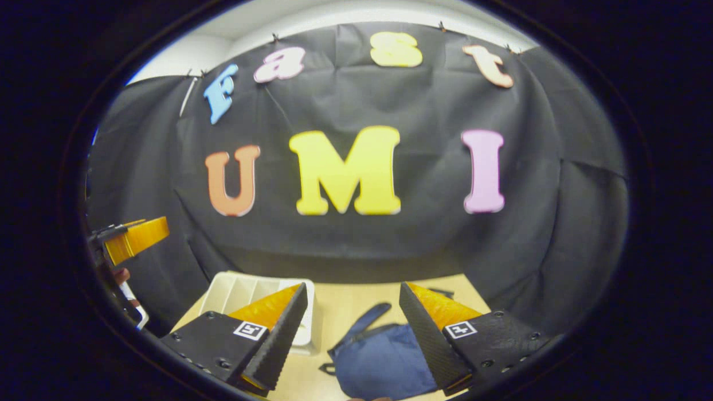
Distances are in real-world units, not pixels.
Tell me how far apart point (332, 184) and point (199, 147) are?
0.649m

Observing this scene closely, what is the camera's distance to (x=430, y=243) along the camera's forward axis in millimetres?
599

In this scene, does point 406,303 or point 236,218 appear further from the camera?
point 236,218

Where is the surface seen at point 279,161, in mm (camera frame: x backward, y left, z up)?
(-617, 266, 162)

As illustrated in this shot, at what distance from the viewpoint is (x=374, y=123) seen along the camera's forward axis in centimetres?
54.3

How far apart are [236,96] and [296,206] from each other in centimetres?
60.7

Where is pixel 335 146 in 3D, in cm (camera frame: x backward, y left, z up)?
(-57.9, 6.6, 19.6)

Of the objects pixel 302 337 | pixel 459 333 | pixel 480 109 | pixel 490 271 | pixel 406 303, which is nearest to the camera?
pixel 459 333

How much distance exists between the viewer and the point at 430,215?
58.1cm

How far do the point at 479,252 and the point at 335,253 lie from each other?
57.1 centimetres

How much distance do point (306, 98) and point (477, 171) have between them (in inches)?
24.38

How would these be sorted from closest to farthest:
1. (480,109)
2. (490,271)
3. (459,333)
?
(459,333) < (480,109) < (490,271)

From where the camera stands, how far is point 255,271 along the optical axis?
2.297 feet

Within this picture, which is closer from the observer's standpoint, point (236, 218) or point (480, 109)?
point (480, 109)

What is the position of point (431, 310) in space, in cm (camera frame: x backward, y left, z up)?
(-9.1, -4.8, -7.5)

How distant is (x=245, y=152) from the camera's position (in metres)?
0.617

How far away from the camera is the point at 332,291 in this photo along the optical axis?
688 mm

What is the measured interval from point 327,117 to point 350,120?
7.4cm

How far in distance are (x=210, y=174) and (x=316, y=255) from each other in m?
0.586

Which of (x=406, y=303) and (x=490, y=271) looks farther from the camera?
(x=490, y=271)

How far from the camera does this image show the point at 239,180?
0.638m

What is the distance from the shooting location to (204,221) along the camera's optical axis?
0.614 m

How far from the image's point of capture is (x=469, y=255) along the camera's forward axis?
62.0 cm
